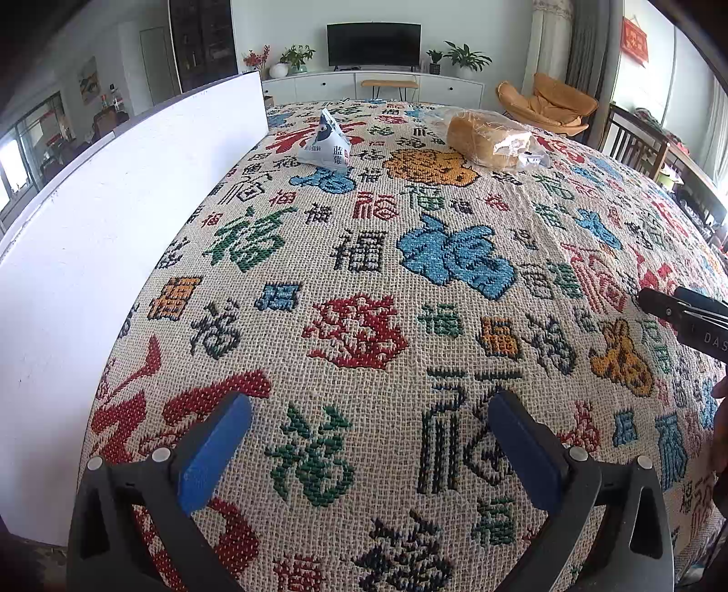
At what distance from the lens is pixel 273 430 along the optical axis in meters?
0.102

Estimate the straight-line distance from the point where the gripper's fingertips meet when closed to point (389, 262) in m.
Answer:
0.070

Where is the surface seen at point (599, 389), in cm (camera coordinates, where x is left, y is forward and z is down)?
(-12.1, 10.5, 4.0)

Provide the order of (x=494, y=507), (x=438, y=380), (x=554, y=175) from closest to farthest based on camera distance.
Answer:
1. (x=494, y=507)
2. (x=438, y=380)
3. (x=554, y=175)

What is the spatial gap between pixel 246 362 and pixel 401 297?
0.270 ft

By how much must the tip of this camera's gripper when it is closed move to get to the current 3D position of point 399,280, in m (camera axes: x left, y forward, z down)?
(-0.017, 0.018, -0.052)

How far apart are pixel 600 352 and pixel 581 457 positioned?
0.313 ft

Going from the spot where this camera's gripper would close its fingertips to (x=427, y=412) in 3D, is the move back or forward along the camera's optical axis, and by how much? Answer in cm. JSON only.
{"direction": "back", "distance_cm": 2.4}

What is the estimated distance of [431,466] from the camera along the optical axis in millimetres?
94

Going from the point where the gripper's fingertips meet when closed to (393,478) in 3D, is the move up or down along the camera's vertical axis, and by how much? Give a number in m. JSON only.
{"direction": "down", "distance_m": 0.027}

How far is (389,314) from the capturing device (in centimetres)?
13.6

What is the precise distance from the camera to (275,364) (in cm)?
12.0

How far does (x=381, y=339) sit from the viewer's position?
0.128 meters

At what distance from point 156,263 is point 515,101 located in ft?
6.954

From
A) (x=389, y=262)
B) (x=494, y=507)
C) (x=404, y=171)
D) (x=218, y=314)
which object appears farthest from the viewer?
(x=404, y=171)

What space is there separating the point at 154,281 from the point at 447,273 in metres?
0.192

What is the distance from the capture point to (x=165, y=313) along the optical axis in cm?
13.7

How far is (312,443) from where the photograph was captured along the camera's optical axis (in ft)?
0.326

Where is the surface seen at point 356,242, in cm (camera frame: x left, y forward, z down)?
(0.7, 16.8, -4.3)

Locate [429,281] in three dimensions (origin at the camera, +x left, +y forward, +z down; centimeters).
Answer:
(-3.3, 14.9, -1.7)

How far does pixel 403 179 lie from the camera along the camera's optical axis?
218 mm

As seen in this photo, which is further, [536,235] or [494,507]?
[536,235]

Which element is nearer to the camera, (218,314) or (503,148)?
(218,314)

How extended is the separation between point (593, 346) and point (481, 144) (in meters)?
0.202

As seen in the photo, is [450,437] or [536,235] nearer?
[450,437]

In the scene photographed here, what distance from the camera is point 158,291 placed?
147 millimetres

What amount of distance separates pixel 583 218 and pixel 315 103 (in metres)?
0.497
